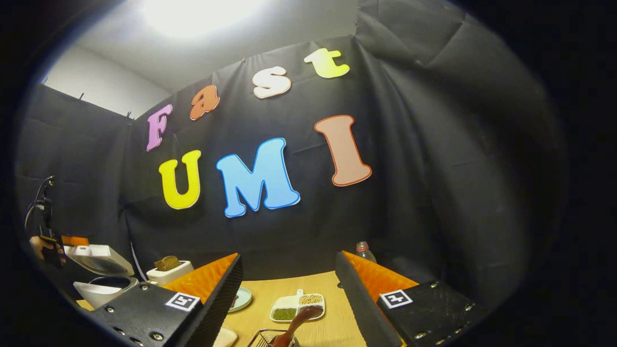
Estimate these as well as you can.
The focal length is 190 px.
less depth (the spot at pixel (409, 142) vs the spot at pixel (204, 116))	the spot at pixel (409, 142)
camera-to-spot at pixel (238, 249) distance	26.8 inches
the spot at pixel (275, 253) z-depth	26.1 inches
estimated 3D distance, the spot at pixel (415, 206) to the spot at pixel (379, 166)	8.9 inches
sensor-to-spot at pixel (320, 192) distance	26.5 inches
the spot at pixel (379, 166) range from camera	26.3 inches
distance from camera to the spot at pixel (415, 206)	23.7 inches
